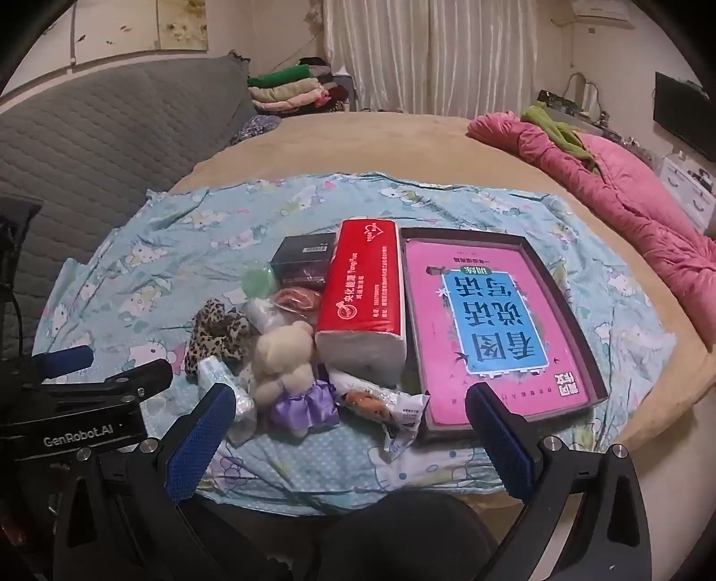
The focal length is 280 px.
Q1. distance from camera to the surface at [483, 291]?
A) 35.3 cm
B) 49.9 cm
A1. A) 35.3 cm

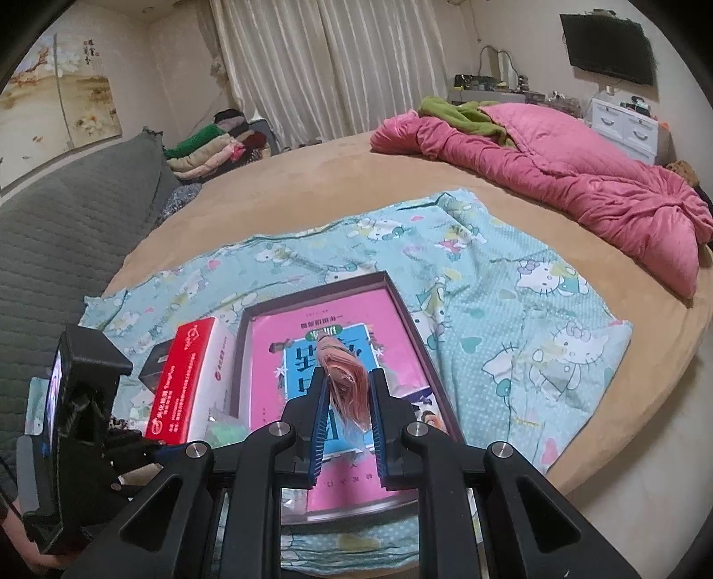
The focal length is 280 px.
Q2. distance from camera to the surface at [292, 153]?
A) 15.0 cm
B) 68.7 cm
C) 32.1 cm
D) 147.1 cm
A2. D) 147.1 cm

